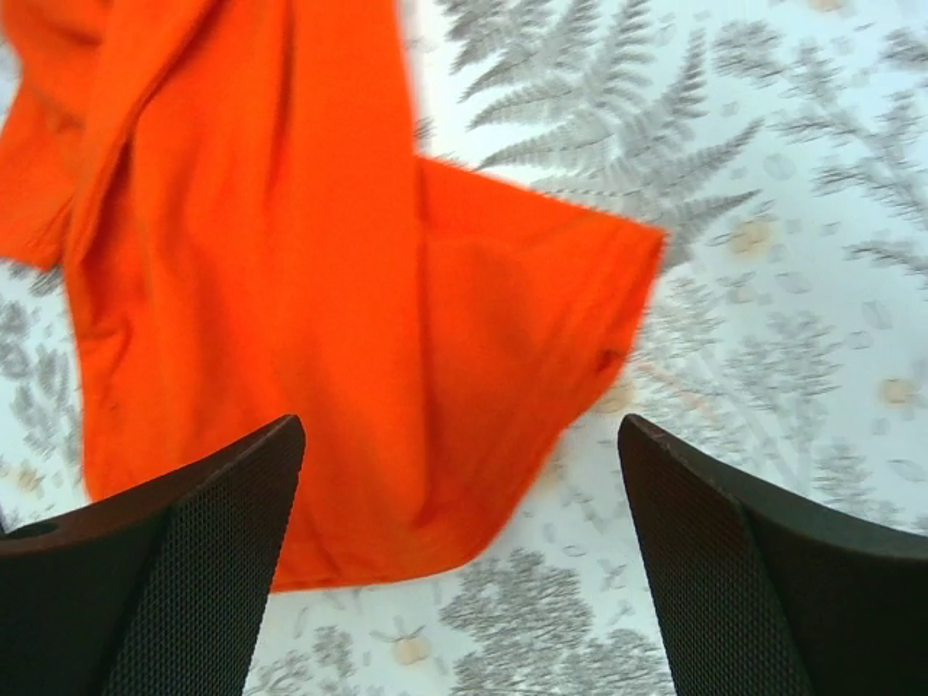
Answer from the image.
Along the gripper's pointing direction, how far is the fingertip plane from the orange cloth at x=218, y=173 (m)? The orange cloth at x=218, y=173: 0.122 m.
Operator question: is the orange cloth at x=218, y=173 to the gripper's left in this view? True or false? true
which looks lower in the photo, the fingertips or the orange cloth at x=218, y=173 The fingertips are lower in the photo.
